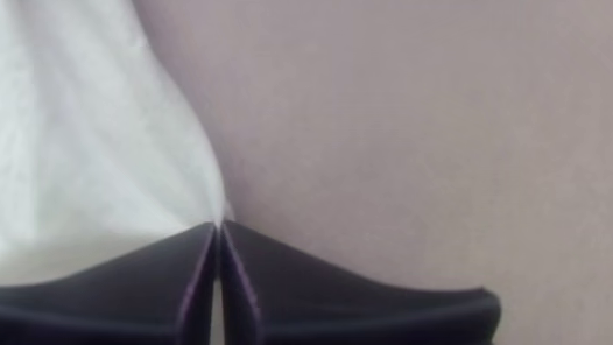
**Question:** is the surface at (453, 34) further away than 200 mm from cam
(1) No
(2) Yes
**Answer:** (1)

**Question:** Compute the norm of the vector from the surface at (381, 272) to the surface at (378, 167).
(1) 46 mm
(2) 65 mm
(3) 93 mm
(4) 32 mm
**Answer:** (4)

**Question:** Camera distance of the surface at (378, 167)?
(1) 33 mm
(2) 62 mm
(3) 118 mm
(4) 225 mm
**Answer:** (3)

**Question:** Please report the distance between the lens and the surface at (381, 272).
(1) 220 mm
(2) 119 mm
**Answer:** (2)

**Question:** distance camera the surface at (418, 212)
(1) 82 mm
(2) 168 mm
(3) 117 mm
(4) 58 mm
**Answer:** (3)

**Question:** Depth to the surface at (20, 246), please.
(1) 56 mm
(2) 38 mm
(3) 83 mm
(4) 124 mm
**Answer:** (4)

